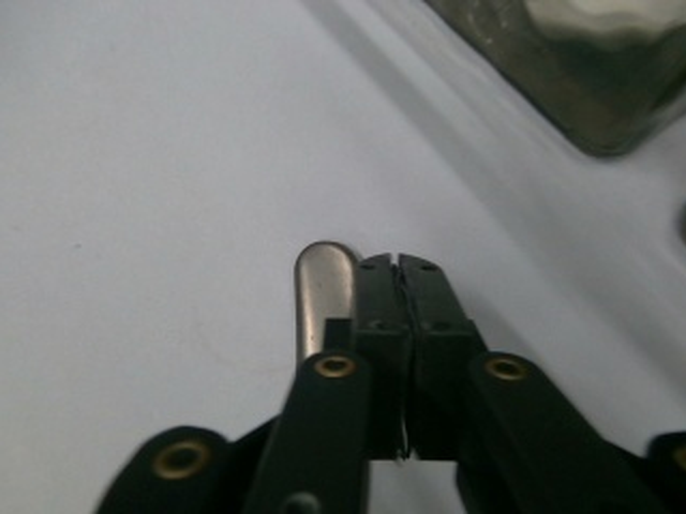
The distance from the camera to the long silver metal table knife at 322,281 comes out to 10.2 cm.
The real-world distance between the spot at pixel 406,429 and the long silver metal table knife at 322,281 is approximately 3.8 cm.
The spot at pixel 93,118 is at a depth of 15.2 cm.
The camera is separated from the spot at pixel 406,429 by 7.7 cm.
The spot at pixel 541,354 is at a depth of 11.2 cm.
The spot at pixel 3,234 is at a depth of 14.1 cm.
